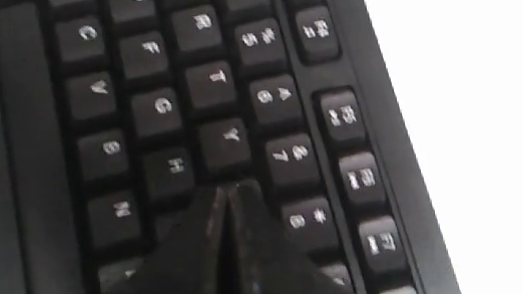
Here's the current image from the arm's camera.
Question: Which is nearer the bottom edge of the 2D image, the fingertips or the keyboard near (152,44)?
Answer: the fingertips

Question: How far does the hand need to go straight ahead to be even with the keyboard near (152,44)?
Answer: 59 millimetres

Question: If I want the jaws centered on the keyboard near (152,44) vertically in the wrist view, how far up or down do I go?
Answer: up: 37 millimetres

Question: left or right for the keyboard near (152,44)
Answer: left

